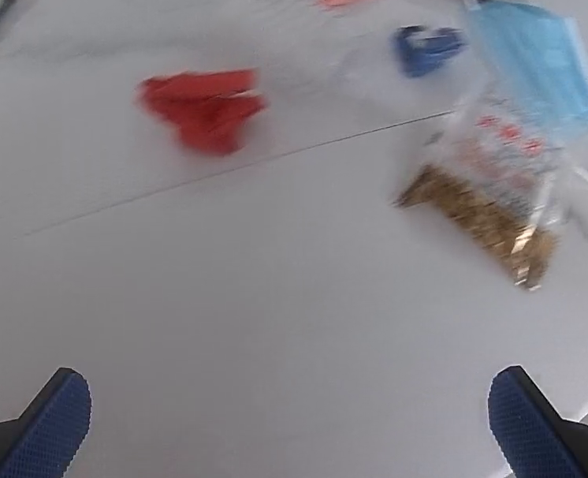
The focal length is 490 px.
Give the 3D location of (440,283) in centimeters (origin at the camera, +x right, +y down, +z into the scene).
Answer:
(8.2, 2.5, 26.4)

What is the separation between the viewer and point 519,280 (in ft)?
0.834

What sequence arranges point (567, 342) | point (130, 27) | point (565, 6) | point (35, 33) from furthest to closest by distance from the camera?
point (35, 33), point (130, 27), point (565, 6), point (567, 342)

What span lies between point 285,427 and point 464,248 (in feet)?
0.466

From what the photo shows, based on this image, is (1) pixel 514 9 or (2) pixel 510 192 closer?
(2) pixel 510 192

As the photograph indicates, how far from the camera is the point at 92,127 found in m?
0.382

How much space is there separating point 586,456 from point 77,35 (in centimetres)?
56.8

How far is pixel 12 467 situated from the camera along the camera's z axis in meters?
0.070

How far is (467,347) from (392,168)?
0.126 metres

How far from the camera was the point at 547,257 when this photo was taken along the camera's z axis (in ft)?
0.808

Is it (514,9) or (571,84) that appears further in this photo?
(514,9)

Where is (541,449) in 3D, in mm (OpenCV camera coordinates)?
(49, 41, 80)

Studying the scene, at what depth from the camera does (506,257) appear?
253 millimetres

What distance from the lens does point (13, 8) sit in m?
0.570

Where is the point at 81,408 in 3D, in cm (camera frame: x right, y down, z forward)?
(-5.0, 4.0, 10.2)

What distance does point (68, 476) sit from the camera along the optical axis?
0.772 ft

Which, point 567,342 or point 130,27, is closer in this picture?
point 567,342

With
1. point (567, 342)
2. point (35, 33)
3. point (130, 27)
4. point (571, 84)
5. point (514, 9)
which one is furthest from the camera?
point (35, 33)

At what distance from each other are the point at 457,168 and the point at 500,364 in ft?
0.355

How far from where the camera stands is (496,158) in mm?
241

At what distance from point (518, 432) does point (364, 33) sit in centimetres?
36.7

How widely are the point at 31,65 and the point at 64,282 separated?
30.7cm

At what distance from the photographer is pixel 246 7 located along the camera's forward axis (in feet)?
1.434
